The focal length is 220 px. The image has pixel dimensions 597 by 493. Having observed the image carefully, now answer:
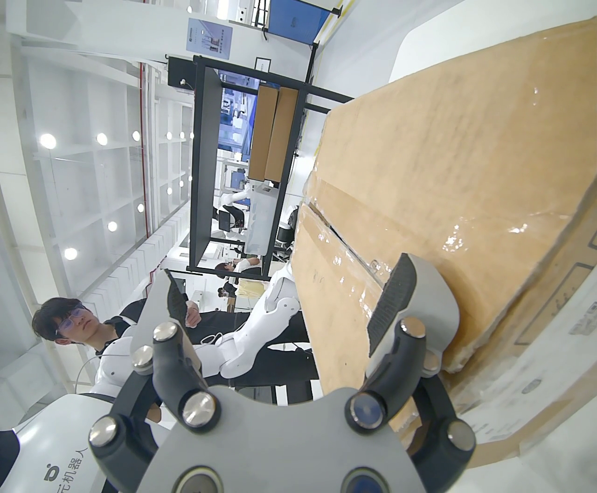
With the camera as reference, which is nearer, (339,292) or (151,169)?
(339,292)

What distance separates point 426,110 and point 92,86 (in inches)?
215.33

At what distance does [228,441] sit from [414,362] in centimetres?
5.3

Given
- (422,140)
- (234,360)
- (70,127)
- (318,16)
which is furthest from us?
(70,127)

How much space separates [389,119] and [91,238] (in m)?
5.14

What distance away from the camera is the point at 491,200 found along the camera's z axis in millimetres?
82

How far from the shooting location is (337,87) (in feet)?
7.08

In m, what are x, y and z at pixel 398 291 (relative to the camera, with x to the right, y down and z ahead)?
(0.040, 0.019, 0.088)

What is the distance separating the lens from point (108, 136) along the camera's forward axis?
4.03 m

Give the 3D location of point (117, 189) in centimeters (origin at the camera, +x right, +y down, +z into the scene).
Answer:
(-351.0, -102.7, 433.5)

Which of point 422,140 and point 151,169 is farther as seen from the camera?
point 151,169

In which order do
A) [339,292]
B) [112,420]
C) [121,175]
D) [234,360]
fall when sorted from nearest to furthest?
[112,420], [339,292], [234,360], [121,175]

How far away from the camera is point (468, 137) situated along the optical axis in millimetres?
95

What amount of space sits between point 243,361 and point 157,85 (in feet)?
21.03

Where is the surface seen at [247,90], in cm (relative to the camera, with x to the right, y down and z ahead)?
(-20.5, -63.6, 93.4)

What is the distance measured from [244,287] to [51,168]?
3.53 metres

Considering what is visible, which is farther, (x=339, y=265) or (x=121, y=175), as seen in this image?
(x=121, y=175)

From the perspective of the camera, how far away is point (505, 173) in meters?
0.08

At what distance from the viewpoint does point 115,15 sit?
104.01 inches

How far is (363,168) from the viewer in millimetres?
174

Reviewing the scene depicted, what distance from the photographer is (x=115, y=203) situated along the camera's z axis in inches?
169.27

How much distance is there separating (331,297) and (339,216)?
74 mm

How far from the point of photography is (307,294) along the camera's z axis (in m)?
0.28
